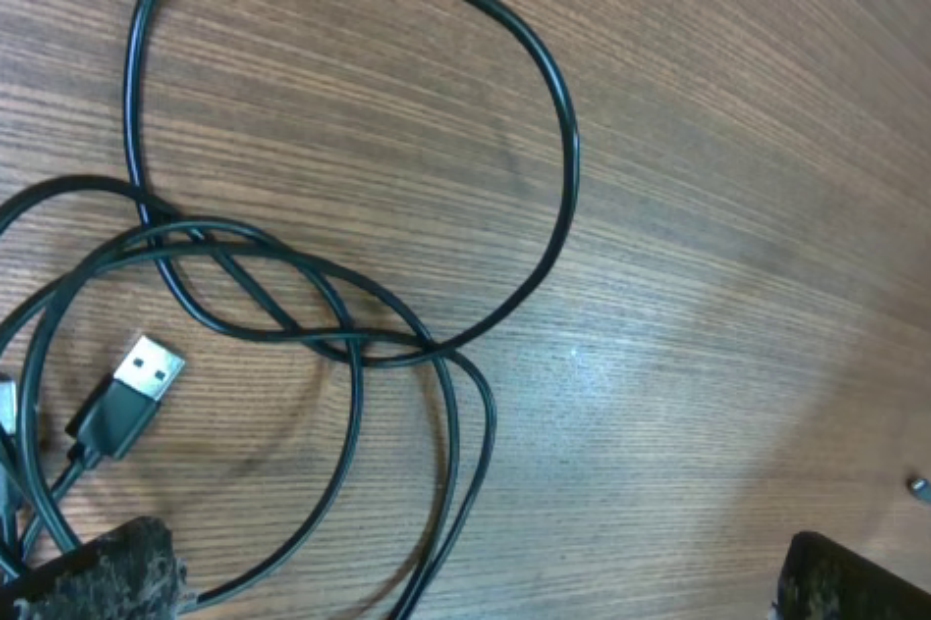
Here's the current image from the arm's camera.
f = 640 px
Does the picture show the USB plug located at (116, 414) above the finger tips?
Yes.
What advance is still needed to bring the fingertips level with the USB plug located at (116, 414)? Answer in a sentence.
The USB plug located at (116, 414) lies ahead of the gripper tips, along the gripper axis, by 60 mm.
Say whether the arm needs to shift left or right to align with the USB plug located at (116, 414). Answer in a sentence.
The USB plug located at (116, 414) lies to the gripper's left.
